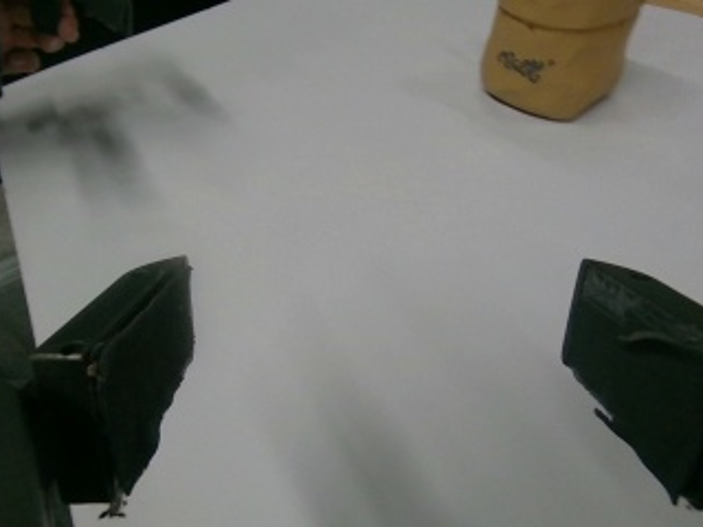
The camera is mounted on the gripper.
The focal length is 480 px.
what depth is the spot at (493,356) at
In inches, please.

8.0 in.

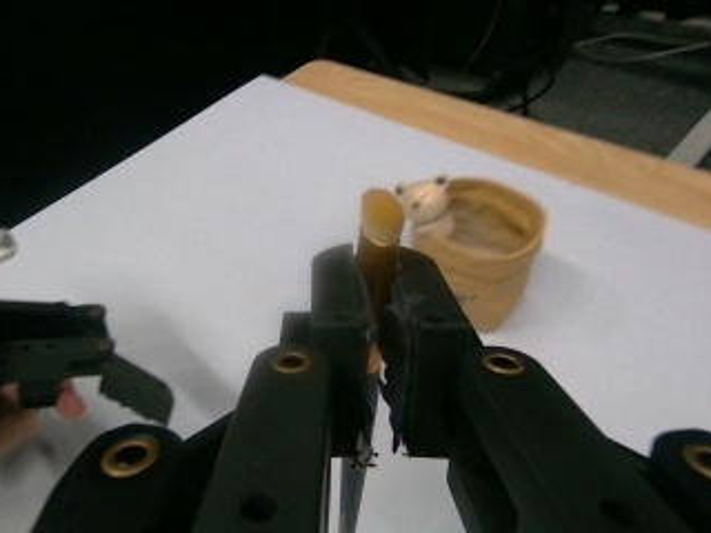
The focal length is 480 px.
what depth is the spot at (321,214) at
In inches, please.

16.8 in.

